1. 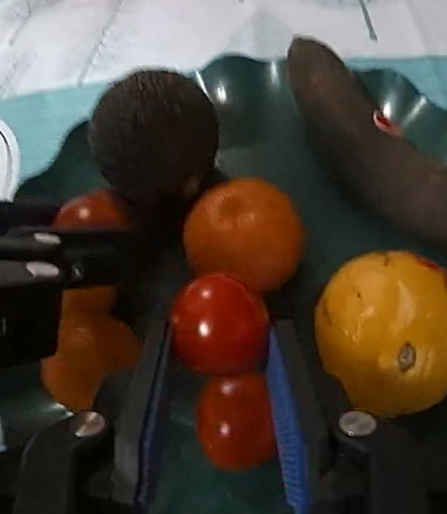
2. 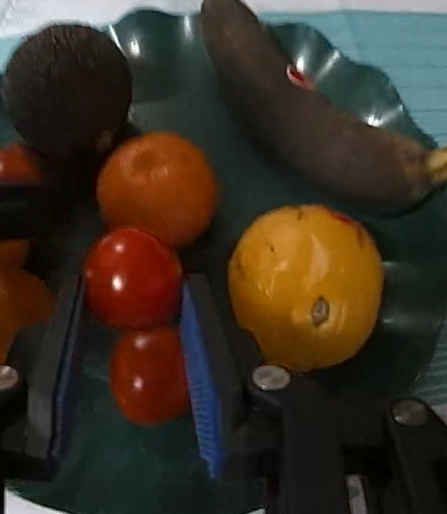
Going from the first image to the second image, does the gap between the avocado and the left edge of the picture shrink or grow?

shrink

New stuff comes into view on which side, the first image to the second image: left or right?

right

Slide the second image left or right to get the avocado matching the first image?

right

